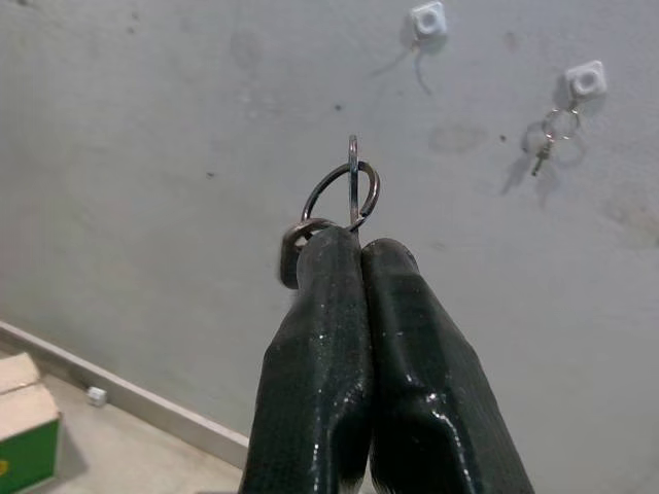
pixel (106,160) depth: 80 centimetres
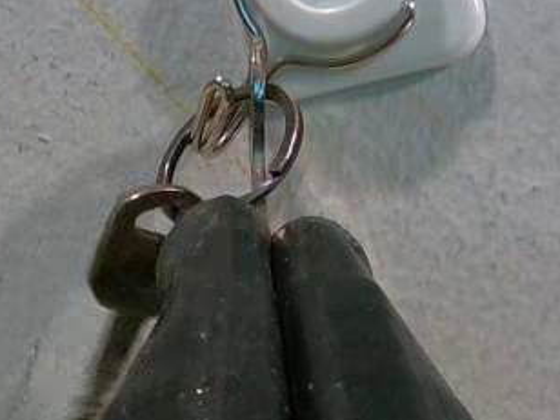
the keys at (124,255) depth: 14 centimetres
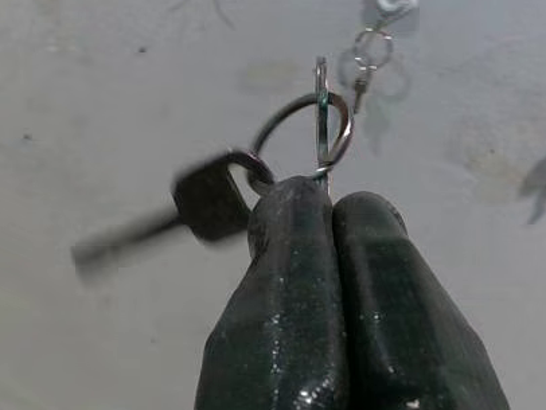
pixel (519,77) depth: 51 centimetres
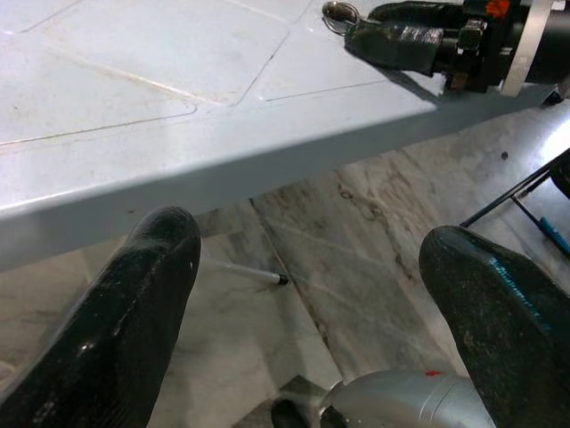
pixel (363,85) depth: 24 centimetres
